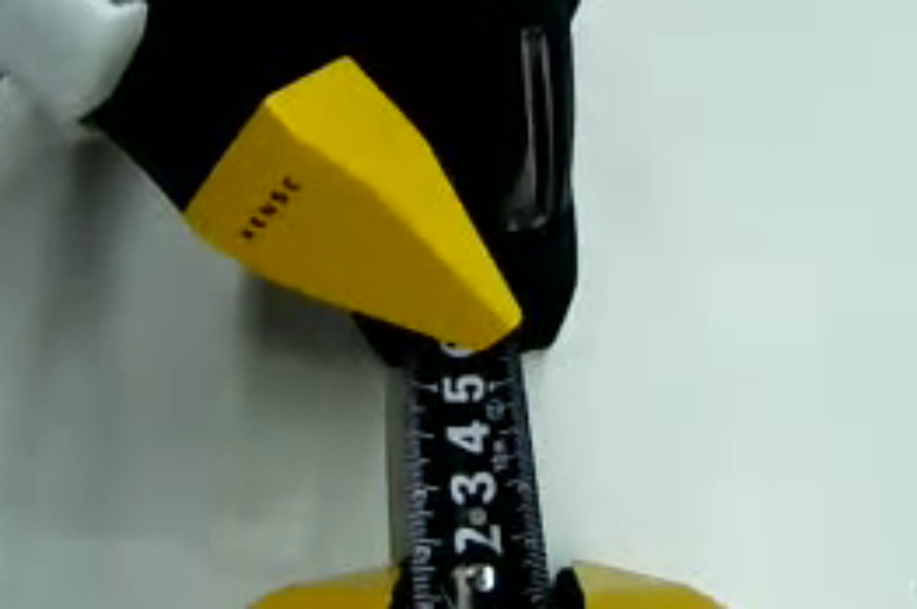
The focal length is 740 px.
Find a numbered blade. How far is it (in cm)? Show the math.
Location: (467, 449)
Edges: (407, 511), (537, 511)
Size in the image = 537 − 407 = 130 px
Real size ≈ 2.2 cm
Depth = focal length × real size / size in the image = 740 × 2.2 / 130 = 12.5 cm
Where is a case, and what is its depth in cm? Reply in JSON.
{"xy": [488, 12], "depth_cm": 10.6}
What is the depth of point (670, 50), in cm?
21.0
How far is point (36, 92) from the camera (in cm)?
9.4
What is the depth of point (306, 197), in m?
0.102
